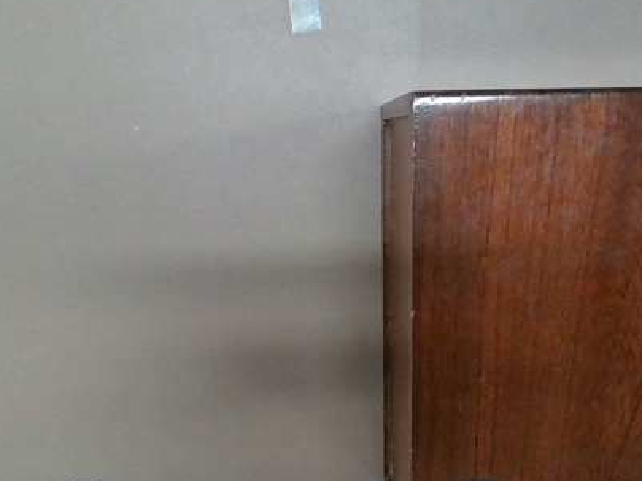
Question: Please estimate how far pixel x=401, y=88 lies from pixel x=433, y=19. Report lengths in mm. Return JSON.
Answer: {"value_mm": 58}

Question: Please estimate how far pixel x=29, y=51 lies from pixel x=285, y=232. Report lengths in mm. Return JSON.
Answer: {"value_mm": 251}

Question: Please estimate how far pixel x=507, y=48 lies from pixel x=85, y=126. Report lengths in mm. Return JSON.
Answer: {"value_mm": 348}

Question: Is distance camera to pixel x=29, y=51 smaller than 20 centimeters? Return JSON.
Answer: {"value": false}

